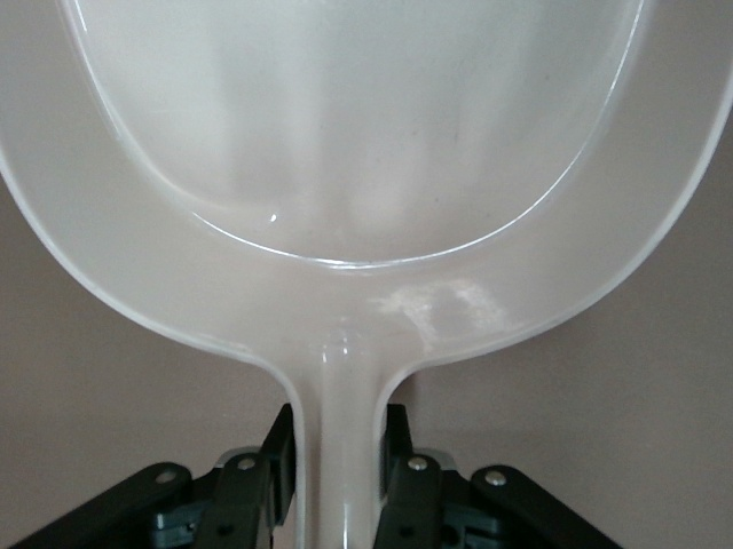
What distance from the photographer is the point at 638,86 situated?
15.1 centimetres

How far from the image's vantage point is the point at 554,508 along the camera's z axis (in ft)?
0.32

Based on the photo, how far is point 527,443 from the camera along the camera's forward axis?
21.5cm

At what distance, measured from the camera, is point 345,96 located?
0.533 feet

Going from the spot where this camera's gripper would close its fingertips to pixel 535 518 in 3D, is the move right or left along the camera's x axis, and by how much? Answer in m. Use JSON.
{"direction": "right", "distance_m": 0.046}

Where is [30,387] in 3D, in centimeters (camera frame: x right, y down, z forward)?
(-16.9, 5.4, 21.9)

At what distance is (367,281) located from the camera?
6.88 inches

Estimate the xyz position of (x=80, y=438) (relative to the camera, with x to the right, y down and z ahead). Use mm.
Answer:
(-149, 82, 227)

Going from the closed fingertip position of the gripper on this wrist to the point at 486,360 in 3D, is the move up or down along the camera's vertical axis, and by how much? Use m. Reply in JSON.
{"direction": "up", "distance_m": 0.025}

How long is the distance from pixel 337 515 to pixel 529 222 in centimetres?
12.3

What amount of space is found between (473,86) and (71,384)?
0.23 meters

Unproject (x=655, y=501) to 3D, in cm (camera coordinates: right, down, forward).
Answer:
(14.4, 11.2, 22.2)

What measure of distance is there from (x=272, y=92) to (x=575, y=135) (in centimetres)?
11.3

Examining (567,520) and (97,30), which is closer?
(567,520)

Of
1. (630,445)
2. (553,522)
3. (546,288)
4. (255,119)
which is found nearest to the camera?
(553,522)

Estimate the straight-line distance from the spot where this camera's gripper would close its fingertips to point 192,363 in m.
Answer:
0.09

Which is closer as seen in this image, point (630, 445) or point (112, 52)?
point (112, 52)

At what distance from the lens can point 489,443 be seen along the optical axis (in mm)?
216

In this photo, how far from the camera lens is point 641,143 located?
0.480 feet

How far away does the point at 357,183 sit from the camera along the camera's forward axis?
172mm

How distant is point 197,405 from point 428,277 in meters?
0.13

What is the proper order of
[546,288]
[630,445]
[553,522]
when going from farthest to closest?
[630,445], [546,288], [553,522]

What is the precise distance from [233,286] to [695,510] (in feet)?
0.82

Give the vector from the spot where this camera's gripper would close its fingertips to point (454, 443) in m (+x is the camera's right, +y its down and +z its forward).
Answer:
(0.051, 0.018, 0.053)

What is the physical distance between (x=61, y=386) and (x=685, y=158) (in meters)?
0.28

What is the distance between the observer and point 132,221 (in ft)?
0.48

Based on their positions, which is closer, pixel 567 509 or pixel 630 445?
pixel 567 509
